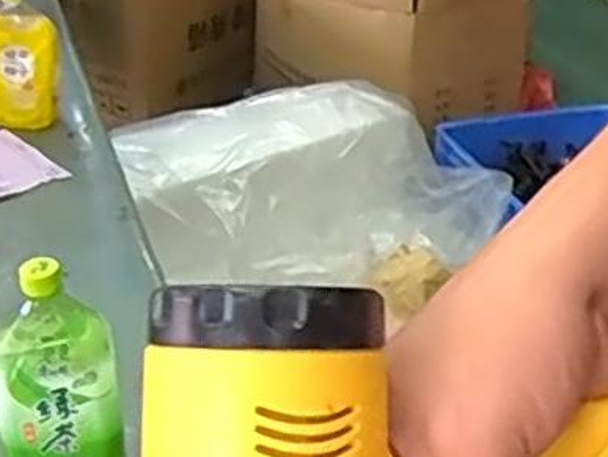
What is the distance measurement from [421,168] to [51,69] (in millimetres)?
960

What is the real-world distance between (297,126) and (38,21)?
2.636 ft

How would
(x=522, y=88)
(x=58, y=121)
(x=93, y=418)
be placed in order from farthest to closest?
(x=522, y=88)
(x=58, y=121)
(x=93, y=418)

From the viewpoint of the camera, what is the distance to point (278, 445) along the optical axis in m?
0.28

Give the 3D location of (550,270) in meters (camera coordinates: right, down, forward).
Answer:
(0.076, 0.013, 0.325)

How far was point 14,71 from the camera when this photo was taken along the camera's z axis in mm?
1419

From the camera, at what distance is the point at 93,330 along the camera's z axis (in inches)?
32.02

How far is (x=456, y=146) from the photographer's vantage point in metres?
2.35

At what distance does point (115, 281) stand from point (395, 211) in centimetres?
110.1

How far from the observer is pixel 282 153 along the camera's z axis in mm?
2034

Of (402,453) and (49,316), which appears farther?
(49,316)

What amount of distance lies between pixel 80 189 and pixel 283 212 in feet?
2.58

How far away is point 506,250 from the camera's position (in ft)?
1.08

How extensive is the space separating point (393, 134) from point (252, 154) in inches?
12.07

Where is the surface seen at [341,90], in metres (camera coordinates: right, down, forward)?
(0.080, -0.299, 2.243)

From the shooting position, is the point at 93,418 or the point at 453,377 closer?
the point at 453,377

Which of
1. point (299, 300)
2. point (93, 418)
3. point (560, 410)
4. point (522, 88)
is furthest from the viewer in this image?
point (522, 88)

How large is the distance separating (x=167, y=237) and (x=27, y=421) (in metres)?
1.13

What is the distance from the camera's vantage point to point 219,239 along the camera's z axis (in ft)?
6.43

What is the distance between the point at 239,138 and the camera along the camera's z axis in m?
2.07

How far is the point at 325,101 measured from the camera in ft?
7.06

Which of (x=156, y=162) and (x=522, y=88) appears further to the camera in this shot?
(x=522, y=88)

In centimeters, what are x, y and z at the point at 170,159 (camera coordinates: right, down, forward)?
(-26.3, -13.6, 200.5)
